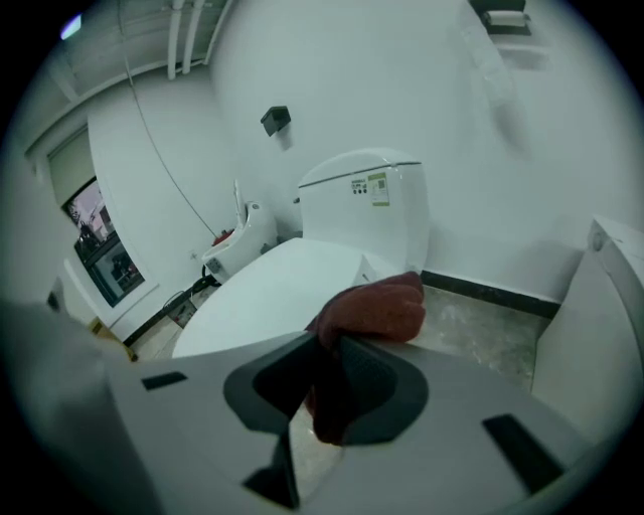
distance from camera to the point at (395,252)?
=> 33 cm.
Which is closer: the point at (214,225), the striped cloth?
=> Not found.
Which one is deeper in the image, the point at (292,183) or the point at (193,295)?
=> The point at (193,295).
